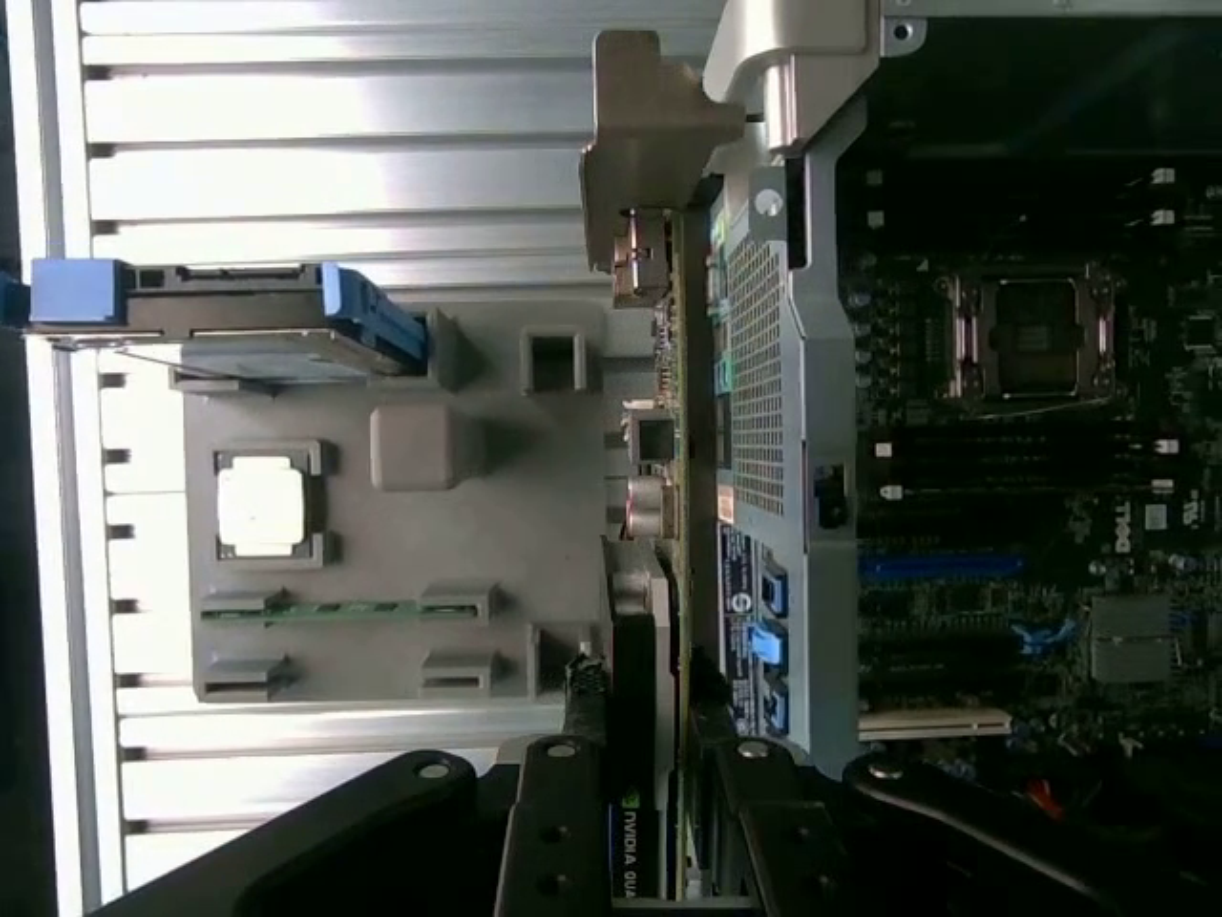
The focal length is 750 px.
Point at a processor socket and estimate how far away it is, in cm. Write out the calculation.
Position in the image: (1033, 333)
Edges: (952, 335), (1111, 331)
Apparent size = sqrt((1111 - 952)^2 + (335 - 331)^2) = 159 px
Physical size: about 8.4 cm
Distance = focal length * physical size / apparent size = 750 * 8.4 / 159 = 39.6 cm
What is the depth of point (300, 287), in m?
0.243
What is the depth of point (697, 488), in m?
0.390
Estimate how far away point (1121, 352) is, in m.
0.389
